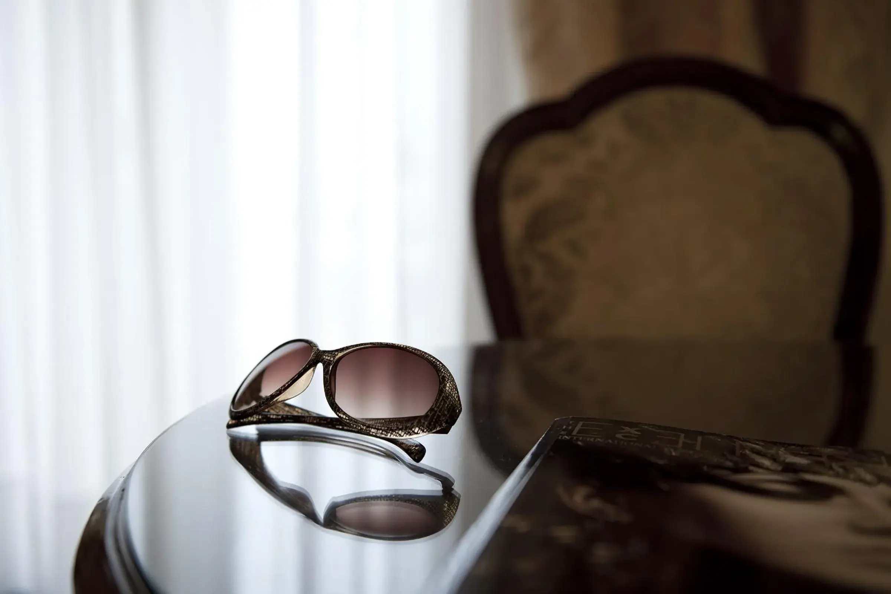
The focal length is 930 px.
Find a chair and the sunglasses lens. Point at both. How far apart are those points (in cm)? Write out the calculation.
Chair: pixel (677, 211), depth ~ 109.1 cm
Sunglasses lens: pixel (384, 384), depth ~ 52.3 cm
Offset in the image plane ~ 34.3 cm
Depth offset = 109.1 - 52.3 = 56.8 cm
Total distance = sqrt(offset in the image plane**2 + depth offset**2) = sqrt(34.3**2 + 56.8**2) = 66.4 cm
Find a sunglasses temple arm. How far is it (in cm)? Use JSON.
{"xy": [323, 422], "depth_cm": 51.6}
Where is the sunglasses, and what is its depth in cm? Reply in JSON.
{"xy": [353, 392], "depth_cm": 52.2}
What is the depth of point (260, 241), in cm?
133.0
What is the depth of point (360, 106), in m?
1.32
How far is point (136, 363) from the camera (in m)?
1.33
